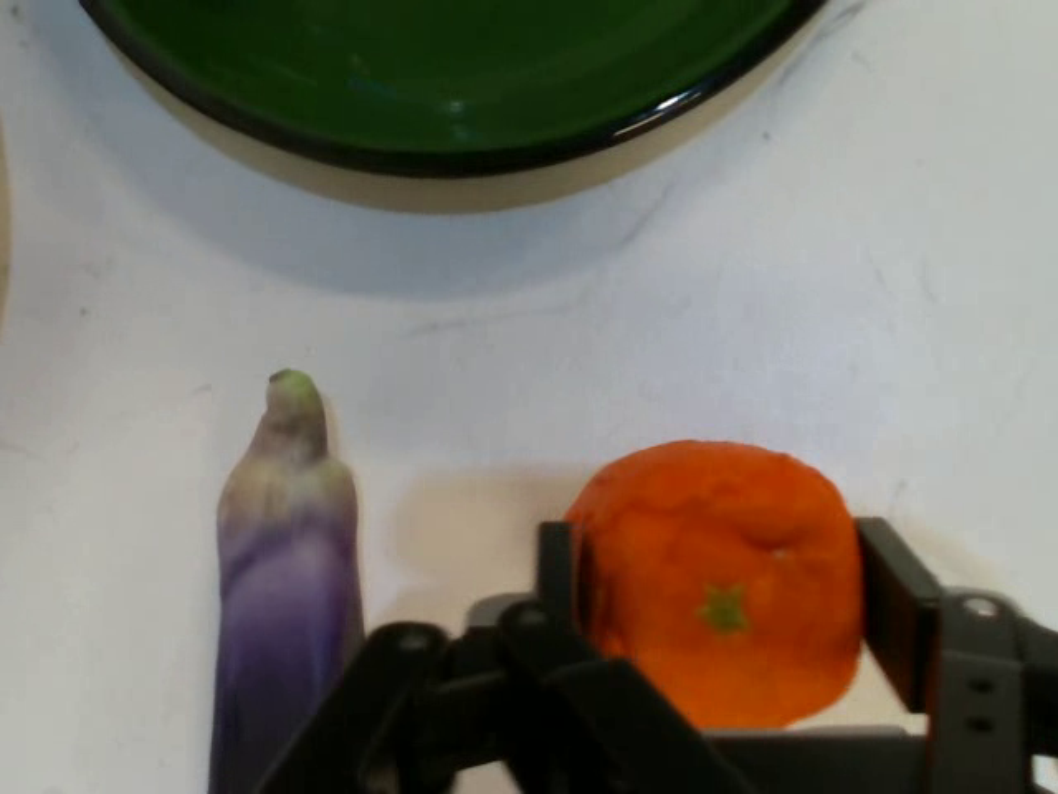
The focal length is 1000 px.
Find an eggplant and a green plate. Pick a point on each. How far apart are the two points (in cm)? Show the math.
Eggplant: at (285, 571), depth: about 21.8 cm
Green plate: at (447, 83), depth: about 25.1 cm
Gap across the image: about 12.1 cm
Depth gap = 25.1 - 21.8 = 3.3 cm
Total distance = sqrt(gap across the image^2 + depth gap^2) = sqrt(12.1^2 + 3.3^2) = 12.5 cm
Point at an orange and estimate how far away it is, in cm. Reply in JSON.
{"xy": [721, 583], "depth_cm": 16.1}
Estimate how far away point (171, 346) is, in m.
0.260
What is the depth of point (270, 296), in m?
0.258
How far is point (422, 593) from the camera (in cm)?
24.9
